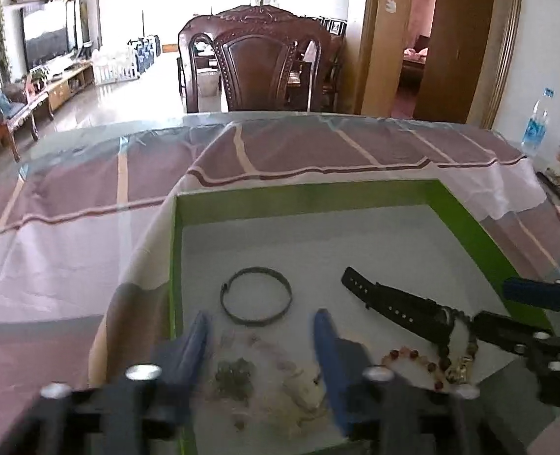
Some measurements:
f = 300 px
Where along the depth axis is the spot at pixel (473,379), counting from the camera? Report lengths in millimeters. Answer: 200 mm or so.
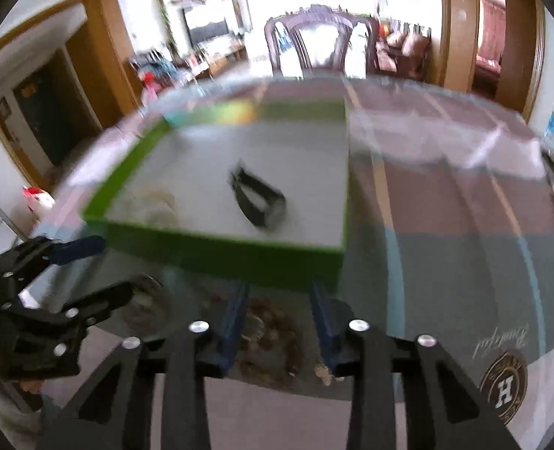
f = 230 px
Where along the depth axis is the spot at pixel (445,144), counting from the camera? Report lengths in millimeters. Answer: 280 mm or so.
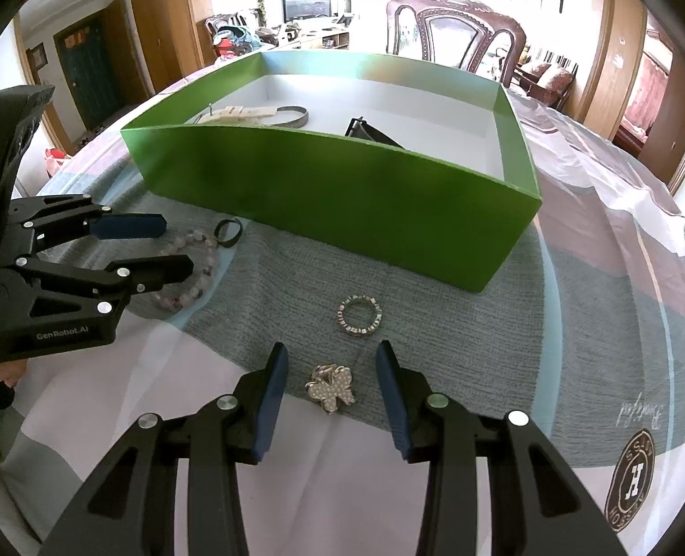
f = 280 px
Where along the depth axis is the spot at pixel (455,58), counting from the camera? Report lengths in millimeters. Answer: 615 mm or so.
